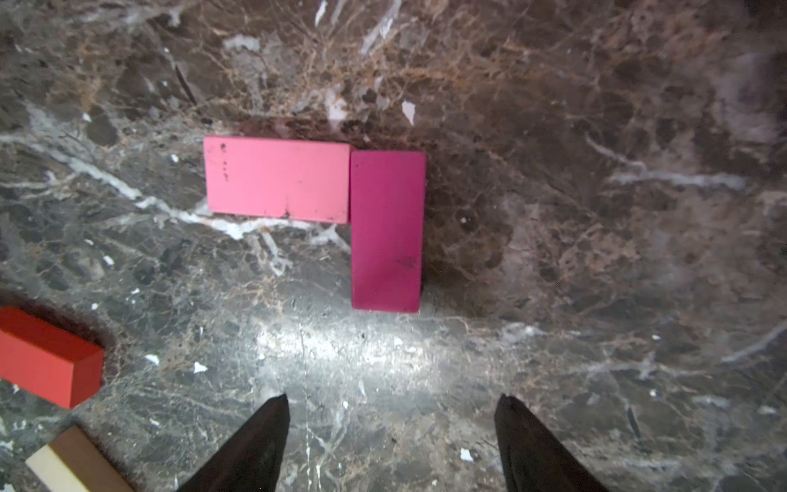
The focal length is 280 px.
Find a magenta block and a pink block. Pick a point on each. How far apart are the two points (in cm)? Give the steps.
Magenta block: at (386, 230), depth ≈ 10.9 cm
Pink block: at (277, 178), depth ≈ 11.0 cm
Gap across the image ≈ 4.8 cm
Depth gap = 11.0 - 10.9 = 0.1 cm
Straight-line distance = √(gap across the image² + depth gap²) = √(4.8² + 0.1²) = 4.8 cm
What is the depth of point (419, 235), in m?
0.108
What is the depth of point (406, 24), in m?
0.107
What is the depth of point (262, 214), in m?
0.114
